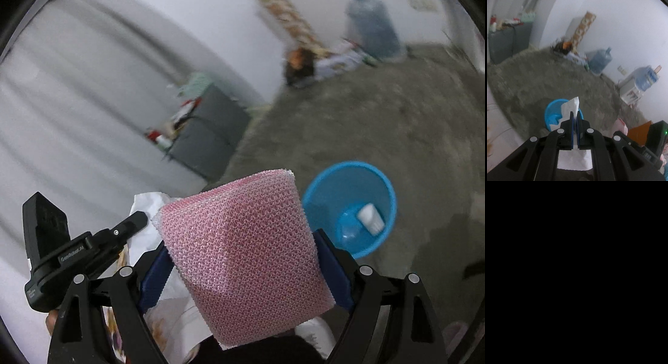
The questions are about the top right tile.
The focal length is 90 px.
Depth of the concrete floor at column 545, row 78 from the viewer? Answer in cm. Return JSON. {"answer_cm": 83.6}
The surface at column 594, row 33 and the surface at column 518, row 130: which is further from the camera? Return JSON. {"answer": "surface at column 594, row 33"}
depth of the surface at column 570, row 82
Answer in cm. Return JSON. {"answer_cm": 96.1}
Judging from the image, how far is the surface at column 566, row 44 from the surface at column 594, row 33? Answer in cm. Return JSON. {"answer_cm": 49.4}
